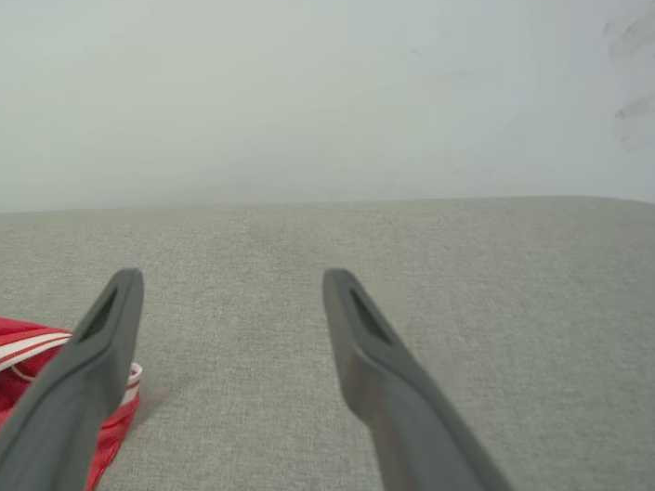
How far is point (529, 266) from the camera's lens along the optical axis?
1.225ft

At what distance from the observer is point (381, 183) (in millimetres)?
657

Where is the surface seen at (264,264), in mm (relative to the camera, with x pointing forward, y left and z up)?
(361, 51, -14)

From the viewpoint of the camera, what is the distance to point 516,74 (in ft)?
1.93

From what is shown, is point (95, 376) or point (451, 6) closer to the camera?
point (95, 376)

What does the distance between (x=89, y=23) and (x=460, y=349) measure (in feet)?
1.80

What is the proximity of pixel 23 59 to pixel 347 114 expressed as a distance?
0.43m

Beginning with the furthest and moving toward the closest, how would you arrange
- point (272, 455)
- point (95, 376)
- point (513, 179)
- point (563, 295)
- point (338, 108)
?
1. point (513, 179)
2. point (338, 108)
3. point (563, 295)
4. point (272, 455)
5. point (95, 376)

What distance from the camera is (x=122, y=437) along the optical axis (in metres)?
0.22

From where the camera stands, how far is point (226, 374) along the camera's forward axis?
26.6 cm

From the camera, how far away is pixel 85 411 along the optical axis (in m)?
0.07

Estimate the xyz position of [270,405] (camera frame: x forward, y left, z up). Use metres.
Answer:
(0.251, 0.032, -0.090)

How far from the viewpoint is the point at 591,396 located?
27.6cm

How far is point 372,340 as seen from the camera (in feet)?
0.29

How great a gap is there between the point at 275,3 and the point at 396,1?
135 millimetres

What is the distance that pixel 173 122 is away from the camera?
0.59 meters

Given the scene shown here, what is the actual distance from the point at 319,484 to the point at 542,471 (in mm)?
107

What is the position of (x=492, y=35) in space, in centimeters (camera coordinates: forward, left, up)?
(56.1, -18.3, 23.8)

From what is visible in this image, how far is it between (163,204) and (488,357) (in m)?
0.52

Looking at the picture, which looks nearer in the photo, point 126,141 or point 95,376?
point 95,376

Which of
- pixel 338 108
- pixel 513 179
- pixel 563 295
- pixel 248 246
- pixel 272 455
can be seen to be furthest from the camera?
pixel 513 179

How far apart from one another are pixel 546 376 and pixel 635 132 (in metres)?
0.48
